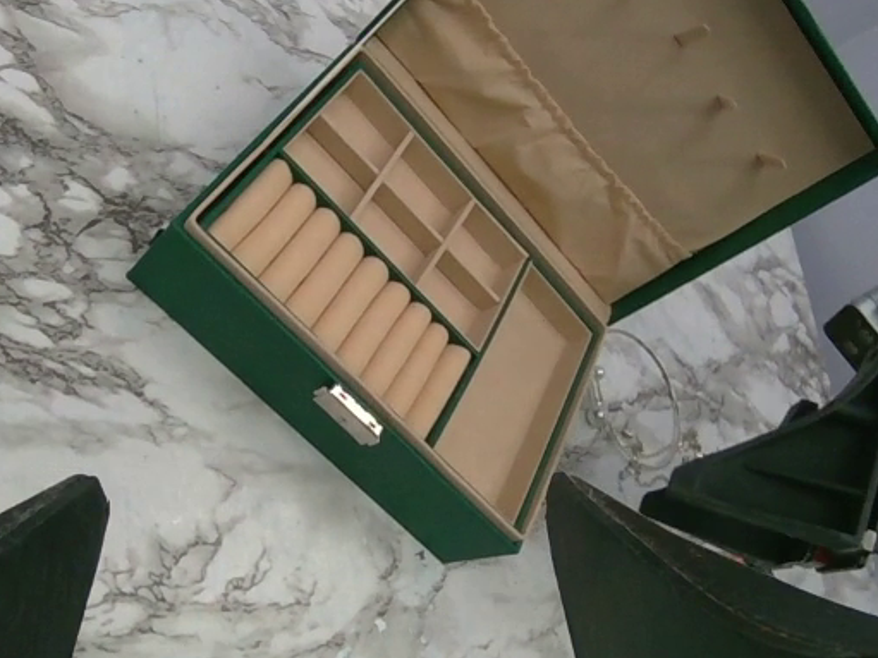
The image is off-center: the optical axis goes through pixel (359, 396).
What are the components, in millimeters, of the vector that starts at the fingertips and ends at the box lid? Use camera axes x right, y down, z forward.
160, -178, 241
